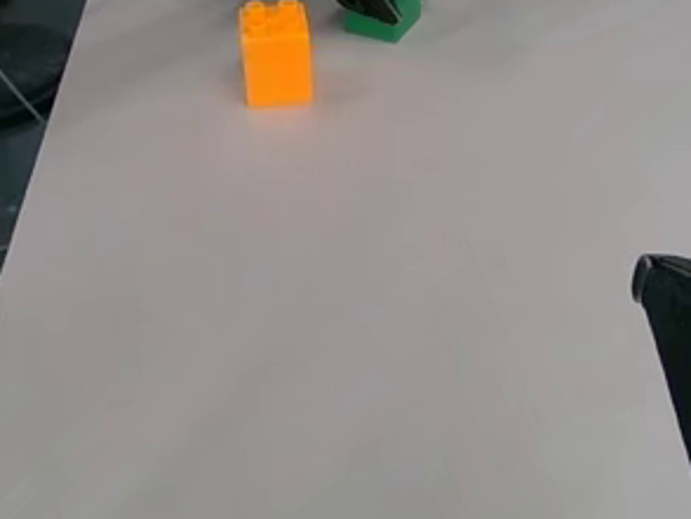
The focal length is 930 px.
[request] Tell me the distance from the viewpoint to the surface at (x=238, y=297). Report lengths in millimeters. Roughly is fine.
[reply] 343
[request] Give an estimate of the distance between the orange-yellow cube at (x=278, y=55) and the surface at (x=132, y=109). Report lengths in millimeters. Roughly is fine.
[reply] 77
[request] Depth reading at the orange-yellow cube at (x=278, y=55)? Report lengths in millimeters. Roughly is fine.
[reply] 418
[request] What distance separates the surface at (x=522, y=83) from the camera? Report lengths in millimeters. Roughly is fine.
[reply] 453
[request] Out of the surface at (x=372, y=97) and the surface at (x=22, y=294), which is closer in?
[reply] surface at (x=22, y=294)
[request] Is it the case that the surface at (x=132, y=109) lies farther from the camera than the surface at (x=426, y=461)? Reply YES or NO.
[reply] YES
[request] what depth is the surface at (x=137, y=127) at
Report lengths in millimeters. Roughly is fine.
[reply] 425
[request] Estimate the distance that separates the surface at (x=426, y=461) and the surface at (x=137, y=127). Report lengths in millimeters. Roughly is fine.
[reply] 220
